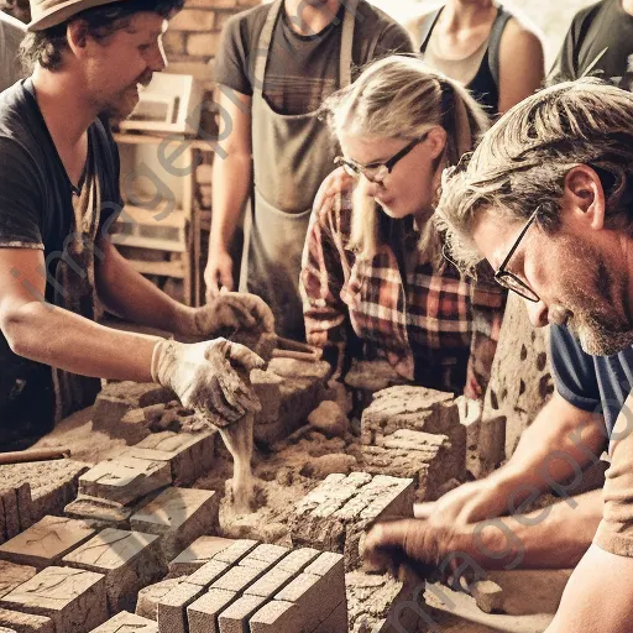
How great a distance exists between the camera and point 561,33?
7116mm

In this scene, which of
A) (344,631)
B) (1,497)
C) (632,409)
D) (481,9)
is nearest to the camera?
(632,409)

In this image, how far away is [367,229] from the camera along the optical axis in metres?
3.94

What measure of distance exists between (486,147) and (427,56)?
9.99 feet

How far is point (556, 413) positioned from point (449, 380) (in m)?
1.15

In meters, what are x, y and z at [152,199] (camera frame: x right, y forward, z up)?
(-1.14, 7.42, 0.80)

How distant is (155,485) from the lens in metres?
3.14

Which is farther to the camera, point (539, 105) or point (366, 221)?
point (366, 221)

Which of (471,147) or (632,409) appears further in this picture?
(471,147)

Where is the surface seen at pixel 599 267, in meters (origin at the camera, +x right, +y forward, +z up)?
(0.56, 2.15, 0.09)

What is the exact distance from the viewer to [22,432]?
3.80 m

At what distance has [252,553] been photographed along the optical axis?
252 cm

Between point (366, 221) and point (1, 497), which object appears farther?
point (366, 221)

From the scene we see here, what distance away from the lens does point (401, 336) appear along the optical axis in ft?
13.4

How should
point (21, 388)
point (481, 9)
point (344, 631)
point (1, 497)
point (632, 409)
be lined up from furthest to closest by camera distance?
point (481, 9), point (21, 388), point (1, 497), point (344, 631), point (632, 409)

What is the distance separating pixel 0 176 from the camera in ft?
10.8

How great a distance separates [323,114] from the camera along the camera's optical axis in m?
5.02

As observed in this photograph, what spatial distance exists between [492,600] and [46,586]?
1196 millimetres

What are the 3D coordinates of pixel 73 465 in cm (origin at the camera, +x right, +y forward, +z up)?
(-77, 329, -47)

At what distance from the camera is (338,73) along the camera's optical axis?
4967 millimetres

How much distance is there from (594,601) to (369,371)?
7.81 ft

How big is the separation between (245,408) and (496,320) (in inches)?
51.9

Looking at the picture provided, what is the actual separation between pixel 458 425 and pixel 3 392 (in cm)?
161
